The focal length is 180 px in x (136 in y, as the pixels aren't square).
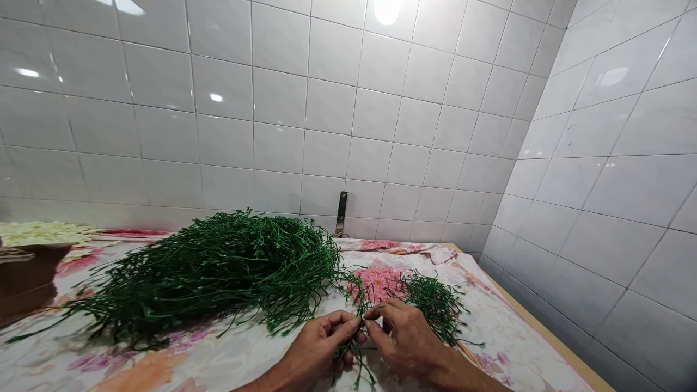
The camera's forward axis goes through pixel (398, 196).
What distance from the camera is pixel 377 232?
0.731 meters

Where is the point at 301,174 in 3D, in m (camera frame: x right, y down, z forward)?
(-0.341, -0.102, 0.617)

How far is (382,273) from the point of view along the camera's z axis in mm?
510

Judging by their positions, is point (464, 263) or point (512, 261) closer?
point (464, 263)

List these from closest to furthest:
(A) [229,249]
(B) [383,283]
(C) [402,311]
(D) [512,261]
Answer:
(C) [402,311] → (A) [229,249] → (B) [383,283] → (D) [512,261]

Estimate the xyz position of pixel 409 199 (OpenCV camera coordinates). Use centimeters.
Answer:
(4.4, 1.9, 71.4)

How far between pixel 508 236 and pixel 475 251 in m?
0.211

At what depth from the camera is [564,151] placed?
0.573 metres

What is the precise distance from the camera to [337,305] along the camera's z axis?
386 mm

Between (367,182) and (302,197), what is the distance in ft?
0.815

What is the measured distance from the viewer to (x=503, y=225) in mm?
772

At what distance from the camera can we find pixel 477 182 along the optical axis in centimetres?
74.5

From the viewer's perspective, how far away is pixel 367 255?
60.0 centimetres

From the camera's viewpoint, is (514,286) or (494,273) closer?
(514,286)

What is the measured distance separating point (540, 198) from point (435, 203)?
37.5cm

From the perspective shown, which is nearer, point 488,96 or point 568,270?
point 568,270

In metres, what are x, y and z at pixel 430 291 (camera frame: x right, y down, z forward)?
(0.079, 0.317, 0.444)

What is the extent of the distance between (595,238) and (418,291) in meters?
0.523

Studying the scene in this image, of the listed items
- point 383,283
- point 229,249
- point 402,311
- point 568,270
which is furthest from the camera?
point 568,270

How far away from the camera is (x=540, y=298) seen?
594mm

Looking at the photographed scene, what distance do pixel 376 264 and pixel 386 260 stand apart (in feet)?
0.129

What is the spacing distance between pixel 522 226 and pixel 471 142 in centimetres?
47.8

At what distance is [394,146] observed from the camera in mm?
634
